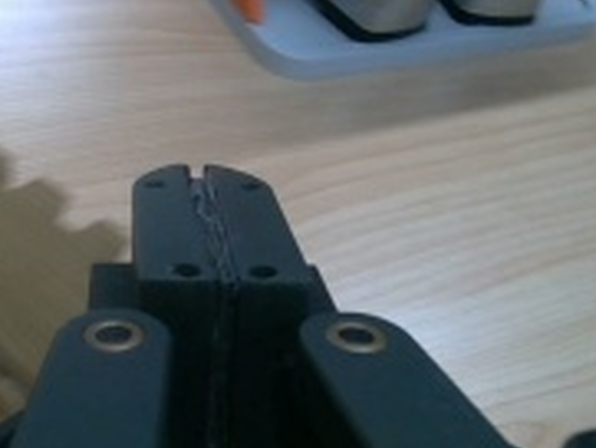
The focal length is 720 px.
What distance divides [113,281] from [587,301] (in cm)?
26.4

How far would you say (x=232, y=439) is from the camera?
0.292ft

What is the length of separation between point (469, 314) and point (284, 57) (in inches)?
5.70

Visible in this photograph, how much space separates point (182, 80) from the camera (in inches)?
12.90

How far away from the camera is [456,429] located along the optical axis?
0.217 ft

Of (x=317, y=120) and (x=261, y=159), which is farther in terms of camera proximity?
(x=317, y=120)

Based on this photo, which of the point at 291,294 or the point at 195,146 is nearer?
the point at 291,294

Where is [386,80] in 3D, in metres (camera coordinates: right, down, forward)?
(0.042, -0.072, 0.376)

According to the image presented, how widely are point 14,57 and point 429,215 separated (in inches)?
7.62

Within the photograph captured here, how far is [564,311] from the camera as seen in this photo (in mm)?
309

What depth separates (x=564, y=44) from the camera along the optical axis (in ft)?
1.491

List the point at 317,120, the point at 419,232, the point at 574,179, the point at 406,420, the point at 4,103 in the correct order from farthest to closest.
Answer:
1. the point at 574,179
2. the point at 317,120
3. the point at 419,232
4. the point at 4,103
5. the point at 406,420

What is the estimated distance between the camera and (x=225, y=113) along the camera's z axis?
323 mm

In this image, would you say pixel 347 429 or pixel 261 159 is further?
pixel 261 159

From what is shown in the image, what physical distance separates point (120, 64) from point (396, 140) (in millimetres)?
132

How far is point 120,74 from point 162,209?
23.6 centimetres

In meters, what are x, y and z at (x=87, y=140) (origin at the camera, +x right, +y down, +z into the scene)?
(-0.086, -0.035, 0.284)

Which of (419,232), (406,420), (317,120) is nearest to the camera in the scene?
(406,420)

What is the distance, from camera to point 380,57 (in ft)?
1.236

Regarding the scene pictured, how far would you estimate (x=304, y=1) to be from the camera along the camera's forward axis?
38.8 cm

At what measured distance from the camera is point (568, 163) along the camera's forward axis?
0.376 m

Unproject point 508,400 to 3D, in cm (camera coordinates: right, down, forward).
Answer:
(7.2, 6.2, 27.0)
